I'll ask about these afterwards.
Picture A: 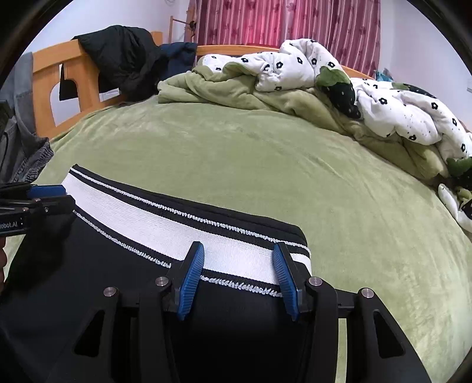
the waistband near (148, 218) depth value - 12 cm.
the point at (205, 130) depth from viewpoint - 39 cm.
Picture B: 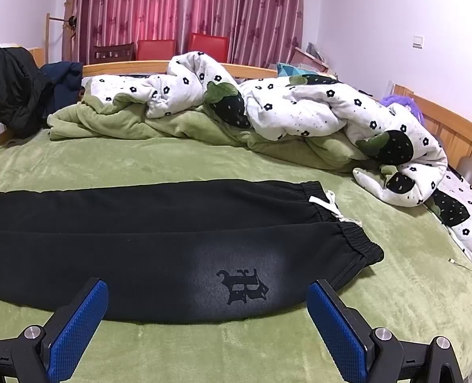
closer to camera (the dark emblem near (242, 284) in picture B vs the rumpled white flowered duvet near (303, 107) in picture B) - The dark emblem.
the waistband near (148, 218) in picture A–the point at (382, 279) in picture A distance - 25 cm.
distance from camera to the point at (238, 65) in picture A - 47 cm.
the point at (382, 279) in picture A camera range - 15 cm.
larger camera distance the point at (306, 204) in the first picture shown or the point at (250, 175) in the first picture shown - The point at (250, 175) in the first picture shown.
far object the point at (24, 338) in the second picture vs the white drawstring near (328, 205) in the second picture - The white drawstring near (328, 205) in the second picture.
